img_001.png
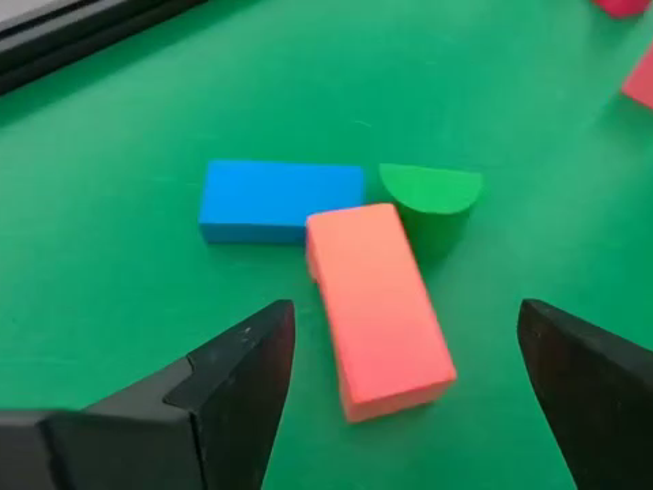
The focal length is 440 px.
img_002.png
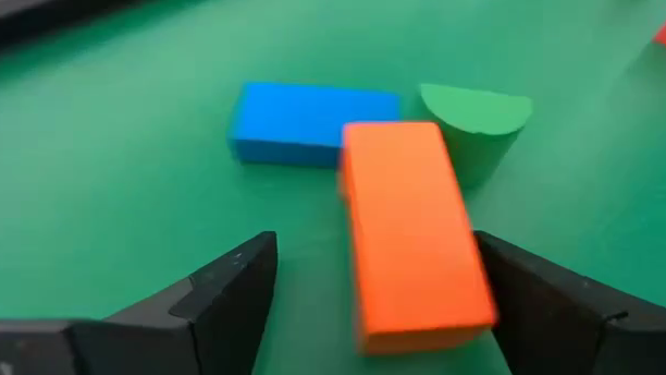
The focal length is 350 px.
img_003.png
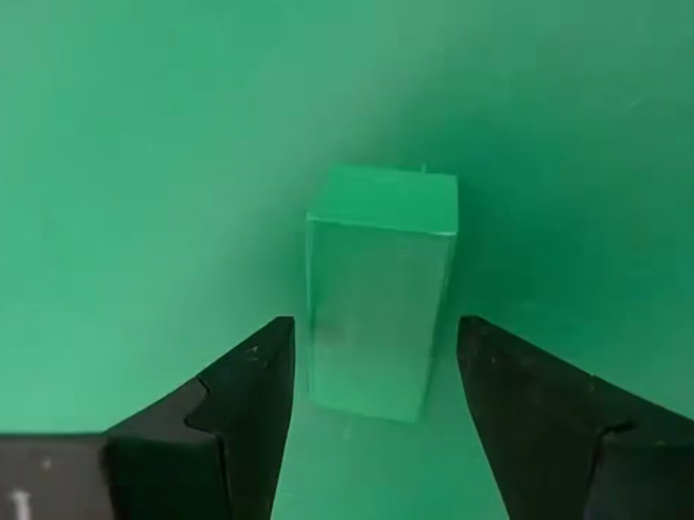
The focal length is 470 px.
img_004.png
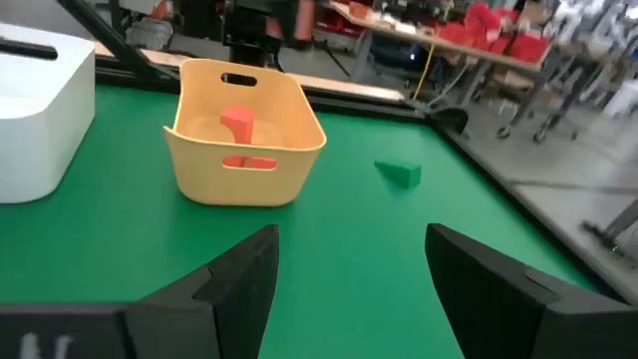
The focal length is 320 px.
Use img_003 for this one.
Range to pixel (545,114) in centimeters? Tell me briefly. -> Roughly 10.3 cm from the viewpoint.
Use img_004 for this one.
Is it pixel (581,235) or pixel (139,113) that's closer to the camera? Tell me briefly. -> Looks like pixel (139,113).
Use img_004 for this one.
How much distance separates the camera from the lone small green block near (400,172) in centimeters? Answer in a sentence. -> That's 42.4 cm.
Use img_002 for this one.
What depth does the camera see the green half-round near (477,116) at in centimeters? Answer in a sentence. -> The camera is 11.3 cm from the green half-round near (477,116).
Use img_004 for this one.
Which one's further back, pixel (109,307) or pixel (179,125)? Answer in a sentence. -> I think pixel (179,125).
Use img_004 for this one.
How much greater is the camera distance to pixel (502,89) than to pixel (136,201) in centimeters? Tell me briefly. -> Approximately 328.4 cm.
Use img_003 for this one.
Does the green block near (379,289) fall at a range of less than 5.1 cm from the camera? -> no
